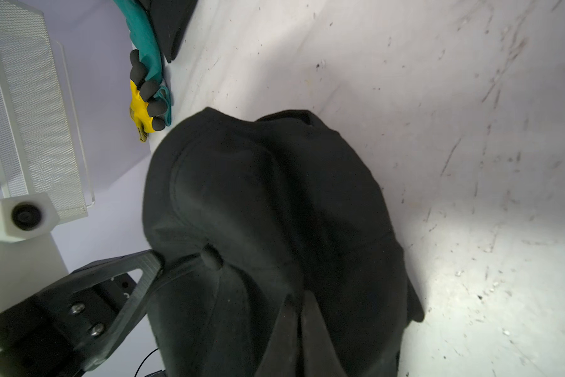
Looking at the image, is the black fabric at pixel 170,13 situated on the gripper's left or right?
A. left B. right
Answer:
A. left
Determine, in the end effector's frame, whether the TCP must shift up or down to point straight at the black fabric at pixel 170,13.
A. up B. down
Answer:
A. up
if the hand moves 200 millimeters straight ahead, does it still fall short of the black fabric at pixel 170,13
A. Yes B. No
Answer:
A. Yes
